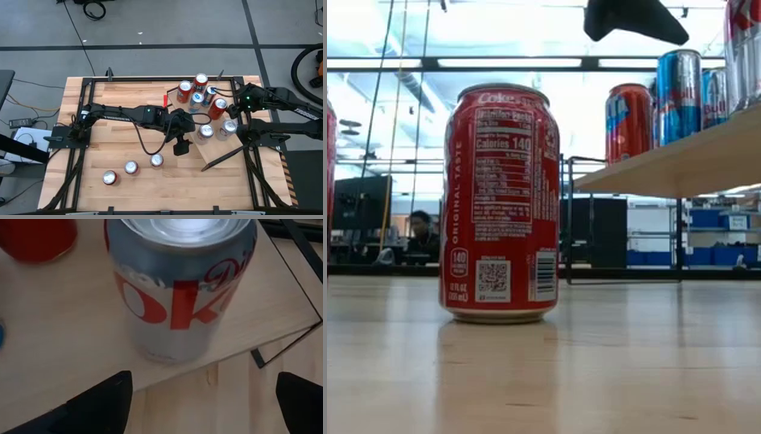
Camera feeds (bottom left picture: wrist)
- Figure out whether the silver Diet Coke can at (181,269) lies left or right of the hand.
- Left.
